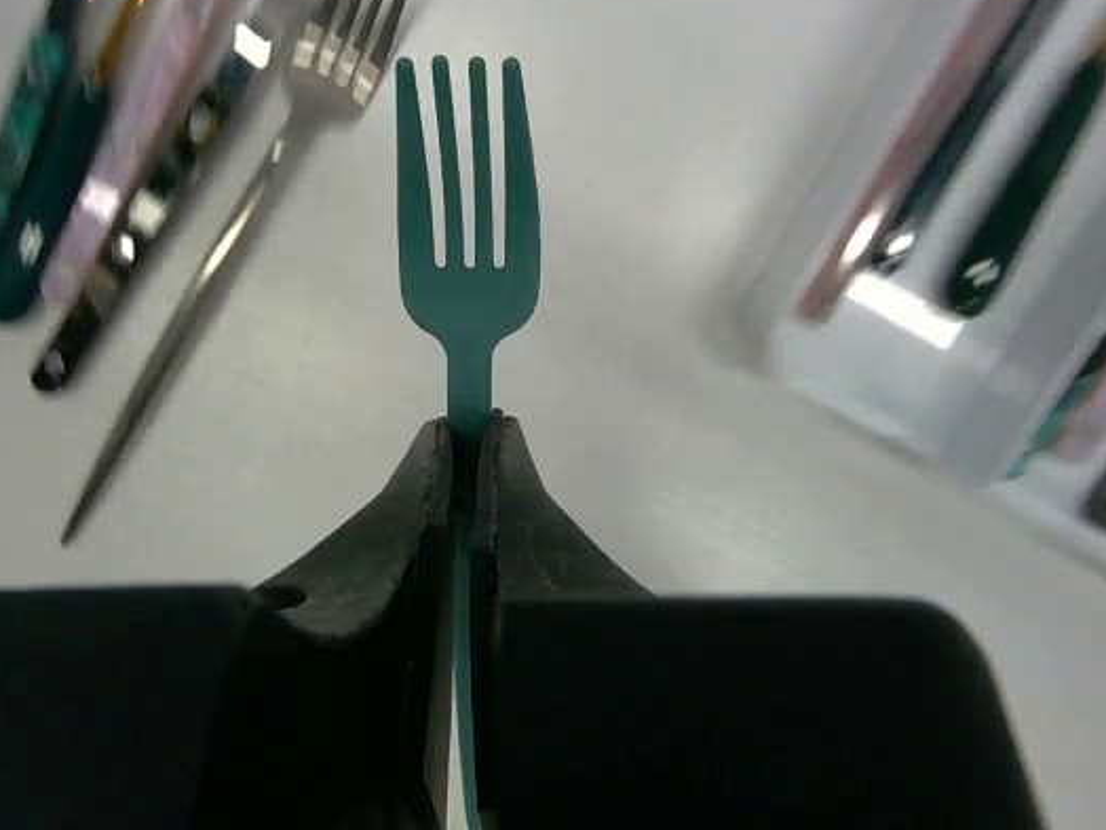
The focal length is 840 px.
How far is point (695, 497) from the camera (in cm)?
27.5
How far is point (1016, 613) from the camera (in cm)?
27.9
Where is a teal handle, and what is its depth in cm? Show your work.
Pixel: (43, 208)
Opposite edges: (0, 322), (92, 81)
Apparent size = sqrt((92 - 0)^2 + (322 - 81)^2) = 258 px
Physical size ≈ 8.1 cm
Depth = focal length * physical size / apparent size = 840 * 8.1 / 258 = 26.4 cm
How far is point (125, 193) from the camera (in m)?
0.253
